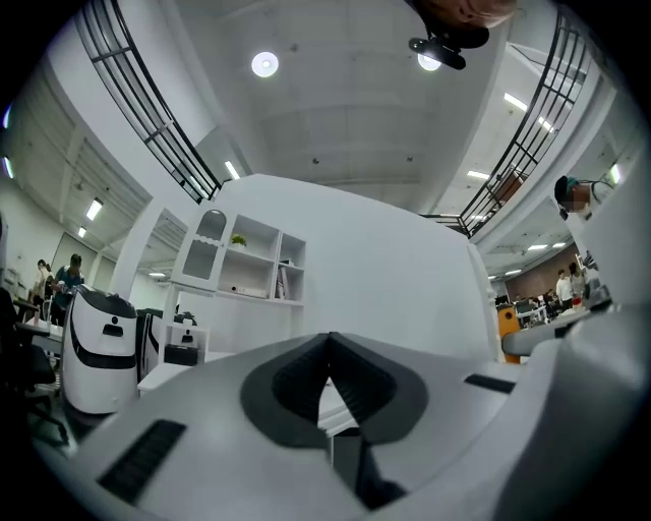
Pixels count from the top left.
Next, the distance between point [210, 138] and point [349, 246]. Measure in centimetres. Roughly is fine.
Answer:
464
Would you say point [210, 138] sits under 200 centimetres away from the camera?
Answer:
nope
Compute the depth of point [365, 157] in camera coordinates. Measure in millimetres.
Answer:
4502
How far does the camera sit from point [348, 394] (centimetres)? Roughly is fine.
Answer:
8
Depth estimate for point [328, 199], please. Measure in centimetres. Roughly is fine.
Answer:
210
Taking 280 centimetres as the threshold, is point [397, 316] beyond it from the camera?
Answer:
nope
